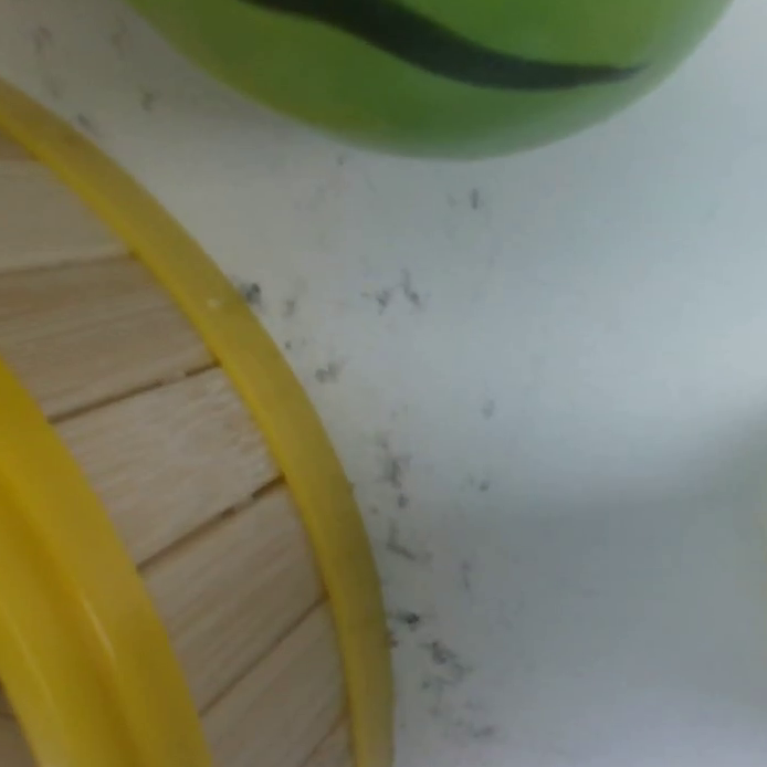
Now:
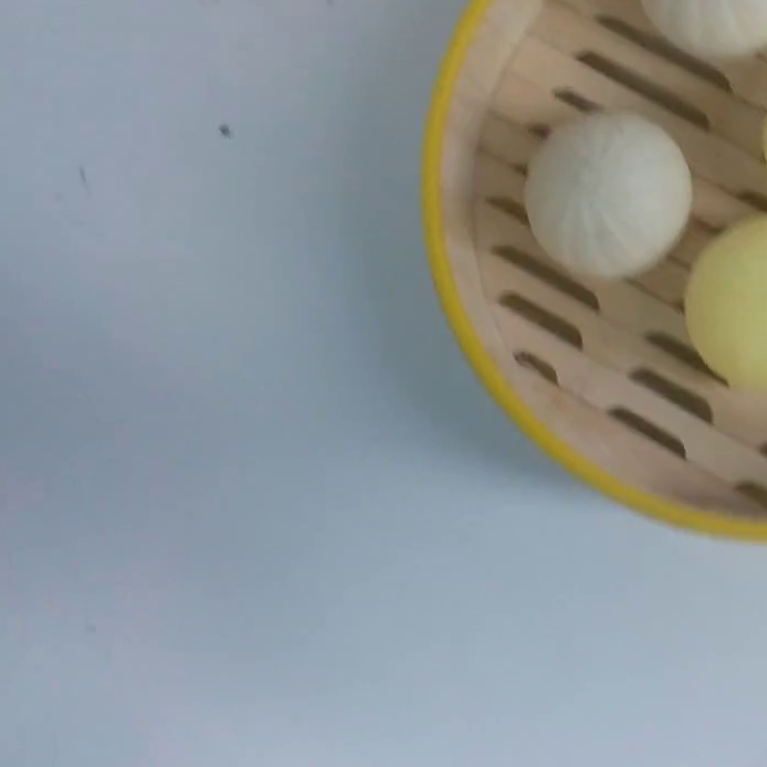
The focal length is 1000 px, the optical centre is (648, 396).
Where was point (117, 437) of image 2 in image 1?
out of view
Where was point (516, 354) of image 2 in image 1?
out of view
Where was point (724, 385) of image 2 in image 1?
out of view
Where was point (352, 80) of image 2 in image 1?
out of view
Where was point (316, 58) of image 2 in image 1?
out of view
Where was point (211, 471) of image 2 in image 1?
out of view
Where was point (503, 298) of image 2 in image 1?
out of view
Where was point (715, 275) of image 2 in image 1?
out of view
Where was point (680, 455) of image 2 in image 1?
out of view
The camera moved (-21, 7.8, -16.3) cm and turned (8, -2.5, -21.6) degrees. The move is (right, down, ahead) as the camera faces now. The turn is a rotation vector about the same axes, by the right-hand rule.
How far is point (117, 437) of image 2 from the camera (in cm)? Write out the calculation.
In image 1: out of view, so can't triangulate
Estimated depth ≈ 39.4 cm
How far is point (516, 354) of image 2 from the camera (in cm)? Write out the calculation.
In image 1: out of view, so can't triangulate
Estimated depth ≈ 33.0 cm
